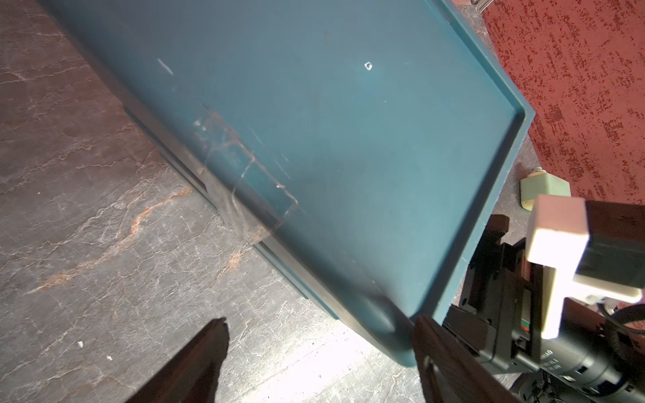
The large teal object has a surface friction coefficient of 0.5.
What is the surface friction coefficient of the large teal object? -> 0.5
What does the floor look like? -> Grey with marble-like veins
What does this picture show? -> A large teal object with a raised rim stands on a grey veined floor, with black and white robot parts at the right and a red textured surface in the upper right corner.
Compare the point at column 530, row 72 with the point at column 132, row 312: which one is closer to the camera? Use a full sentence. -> Measured from the camera, the closer of the point at column 530, row 72 and the point at column 132, row 312 is the point at column 132, row 312.
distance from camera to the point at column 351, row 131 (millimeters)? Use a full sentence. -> Looking through the camera, the point at column 351, row 131 is about 112 millimeters away.
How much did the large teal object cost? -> Can't tell from the photo
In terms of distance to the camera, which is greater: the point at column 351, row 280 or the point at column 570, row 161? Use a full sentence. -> Checking the point at column 351, row 280 against the point at column 570, row 161, the farther from the camera turns out to be the point at column 570, row 161.
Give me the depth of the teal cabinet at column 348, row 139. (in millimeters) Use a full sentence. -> The distance between the lens and the teal cabinet at column 348, row 139 is 110 millimeters.
